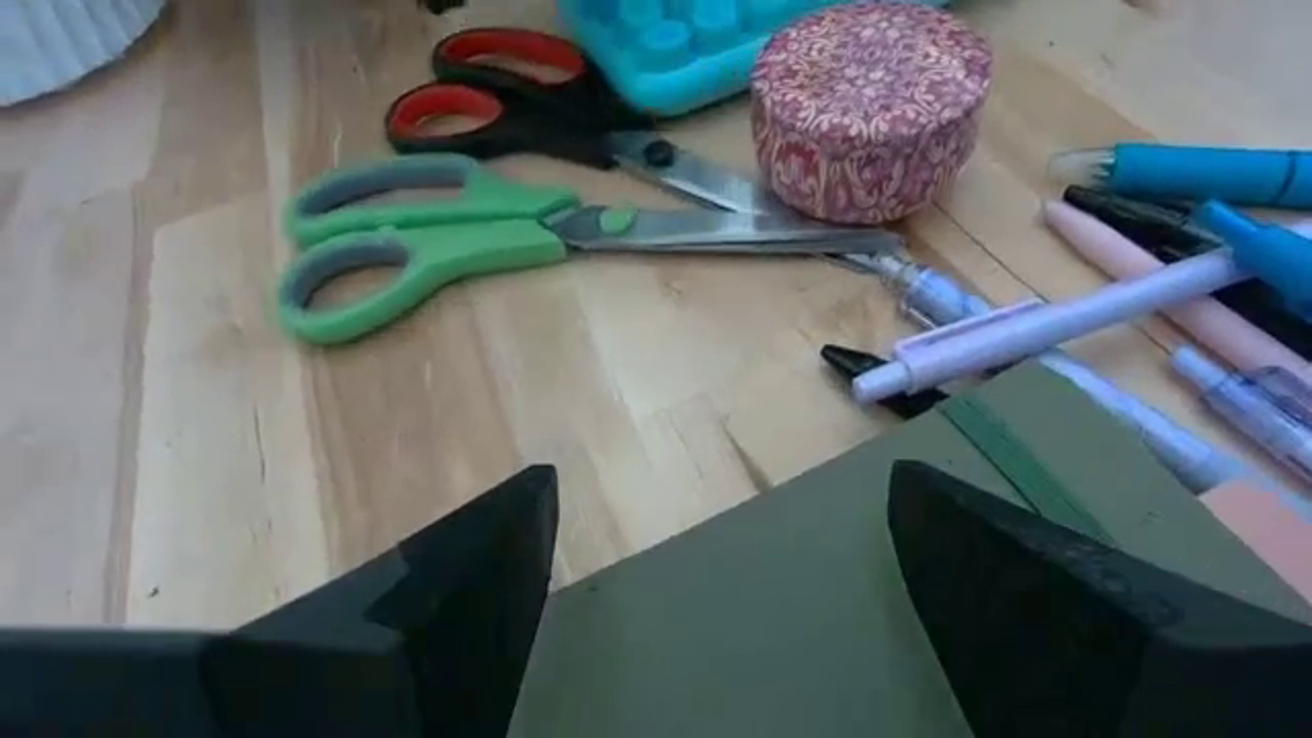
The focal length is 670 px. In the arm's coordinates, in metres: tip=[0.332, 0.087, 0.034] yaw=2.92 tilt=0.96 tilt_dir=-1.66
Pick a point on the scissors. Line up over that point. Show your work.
Scissors: at (507, 226)
Spot straight below the gripper: (731, 523)
Offset right in the image ≈ -0.067 m
Offset up in the image ≈ 0.110 m
Image right, in the arm's axes = (cos(yaw), sin(yaw)) = (cos(2.92), sin(2.92)) = (-0.976, 0.220)
Image up, in the arm's axes = (-sin(yaw), cos(yaw)) = (-0.220, -0.976)
Move = offset right · image right + offset up · image up = -0.067 · (-0.976, 0.220) + 0.110 · (-0.220, -0.976) = (0.041, -0.122) m
Goal = tip + move = (0.332, 0.087) + (0.041, -0.122) = (0.373, -0.035) m
Distance to move = √(0.041² + (-0.122)²) = 0.129 m
Lined up already (within 0.02 m)? 0.129 ≥ 0.02, so no
